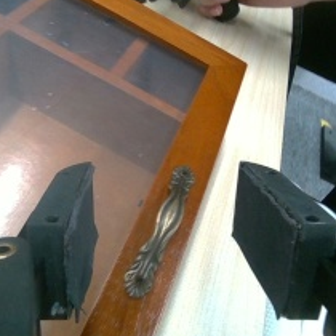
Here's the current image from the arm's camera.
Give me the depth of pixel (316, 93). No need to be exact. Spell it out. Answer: Seventy-one inches.
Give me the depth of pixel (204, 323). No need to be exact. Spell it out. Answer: Seven inches.
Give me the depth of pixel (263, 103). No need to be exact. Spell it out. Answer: Thirteen inches.
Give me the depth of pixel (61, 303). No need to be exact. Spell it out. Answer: Three inches.
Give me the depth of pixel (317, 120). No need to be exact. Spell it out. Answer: Sixty-six inches.
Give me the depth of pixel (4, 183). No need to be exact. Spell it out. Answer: Six inches.
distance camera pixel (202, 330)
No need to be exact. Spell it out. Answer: Seven inches.
